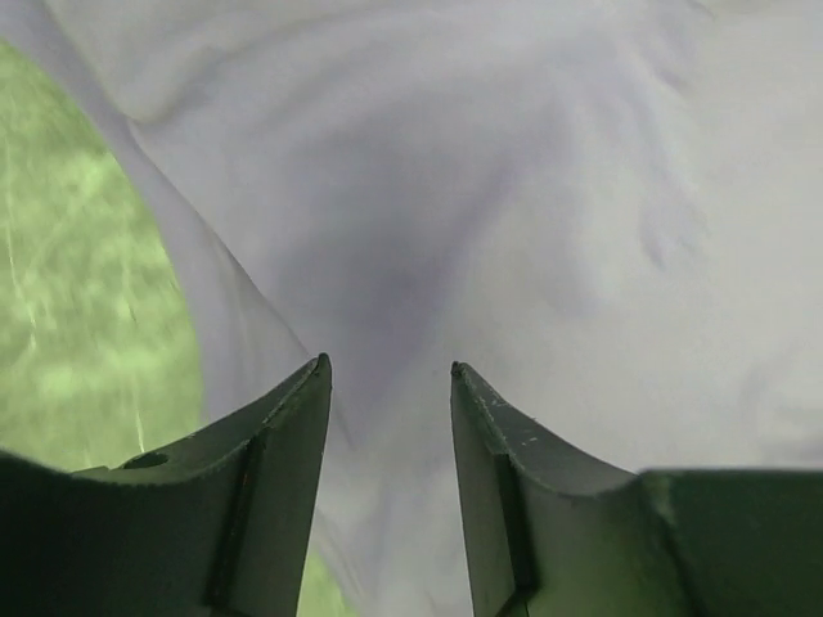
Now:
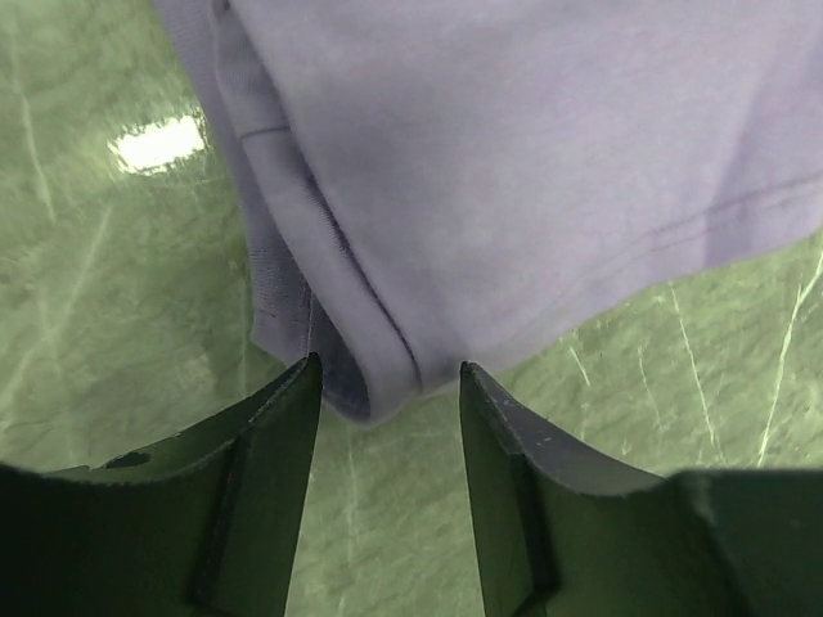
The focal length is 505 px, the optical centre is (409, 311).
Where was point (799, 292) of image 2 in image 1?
hidden
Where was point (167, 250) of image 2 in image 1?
hidden
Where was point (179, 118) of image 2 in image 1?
hidden
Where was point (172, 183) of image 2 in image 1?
hidden
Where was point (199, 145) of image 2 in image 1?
hidden
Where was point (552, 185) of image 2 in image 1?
hidden
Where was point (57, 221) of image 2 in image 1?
hidden
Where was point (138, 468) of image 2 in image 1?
on the gripper
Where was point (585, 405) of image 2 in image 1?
hidden
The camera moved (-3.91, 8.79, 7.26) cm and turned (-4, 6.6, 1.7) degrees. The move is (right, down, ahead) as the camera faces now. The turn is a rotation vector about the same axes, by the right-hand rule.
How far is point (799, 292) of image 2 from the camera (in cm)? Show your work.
Same point in image 1: hidden, so can't triangulate
Depth: about 21.6 cm
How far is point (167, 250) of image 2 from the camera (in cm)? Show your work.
Same point in image 1: hidden, so can't triangulate
Depth: about 14.5 cm
